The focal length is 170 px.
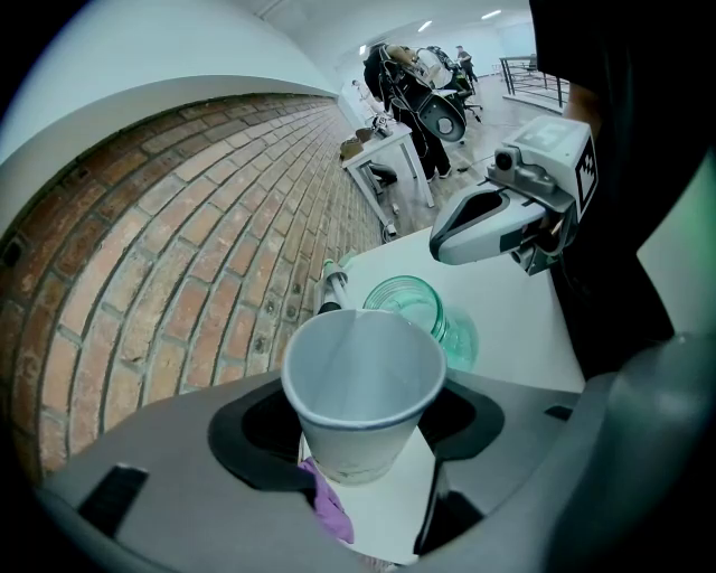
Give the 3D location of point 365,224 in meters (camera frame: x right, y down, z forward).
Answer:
(0.058, -0.466, 1.244)

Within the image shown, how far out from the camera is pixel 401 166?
2287 millimetres

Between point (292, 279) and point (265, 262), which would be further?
point (292, 279)

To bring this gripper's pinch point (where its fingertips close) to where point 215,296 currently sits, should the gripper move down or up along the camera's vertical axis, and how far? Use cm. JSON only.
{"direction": "up", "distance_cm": 3.2}

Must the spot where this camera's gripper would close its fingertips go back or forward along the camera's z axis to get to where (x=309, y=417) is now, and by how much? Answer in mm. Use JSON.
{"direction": "back", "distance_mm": 48}

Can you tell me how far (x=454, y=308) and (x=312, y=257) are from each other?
1.561 feet

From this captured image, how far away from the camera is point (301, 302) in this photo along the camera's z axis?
484 millimetres

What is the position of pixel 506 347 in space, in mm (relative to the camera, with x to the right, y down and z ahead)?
(262, 110, 231)

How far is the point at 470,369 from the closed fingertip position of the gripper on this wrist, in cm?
25.3

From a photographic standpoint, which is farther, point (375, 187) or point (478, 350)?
point (375, 187)

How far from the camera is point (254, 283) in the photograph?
367 mm

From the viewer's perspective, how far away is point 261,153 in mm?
476

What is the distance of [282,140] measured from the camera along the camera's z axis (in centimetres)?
60.6

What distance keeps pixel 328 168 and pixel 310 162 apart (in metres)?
0.221

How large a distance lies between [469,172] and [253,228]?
220.3 cm

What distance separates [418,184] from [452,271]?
6.526ft

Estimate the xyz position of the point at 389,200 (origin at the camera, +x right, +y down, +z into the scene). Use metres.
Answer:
(0.396, -1.041, 1.932)

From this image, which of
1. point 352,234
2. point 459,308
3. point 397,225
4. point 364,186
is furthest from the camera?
point 397,225

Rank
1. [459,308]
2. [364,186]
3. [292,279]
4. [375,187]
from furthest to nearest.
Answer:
1. [375,187]
2. [364,186]
3. [292,279]
4. [459,308]

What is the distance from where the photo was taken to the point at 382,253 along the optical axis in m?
0.495

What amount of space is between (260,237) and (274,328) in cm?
24.5

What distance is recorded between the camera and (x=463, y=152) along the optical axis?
1738mm

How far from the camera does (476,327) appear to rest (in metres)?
0.276

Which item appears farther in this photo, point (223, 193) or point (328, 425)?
point (223, 193)

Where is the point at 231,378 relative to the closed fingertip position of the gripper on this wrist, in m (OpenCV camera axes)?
(-0.251, 0.127, 0.144)

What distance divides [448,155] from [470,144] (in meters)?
0.454

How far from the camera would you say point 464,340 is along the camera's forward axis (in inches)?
10.84
